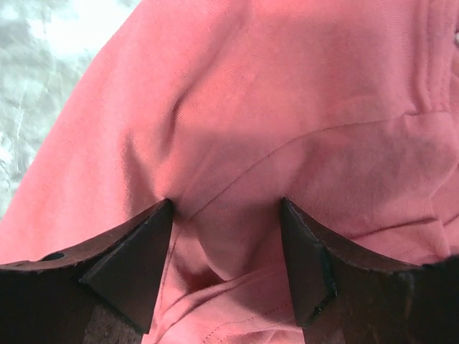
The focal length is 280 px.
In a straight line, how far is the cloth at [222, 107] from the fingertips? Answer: 5.1 centimeters
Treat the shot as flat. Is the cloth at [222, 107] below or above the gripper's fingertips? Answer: above
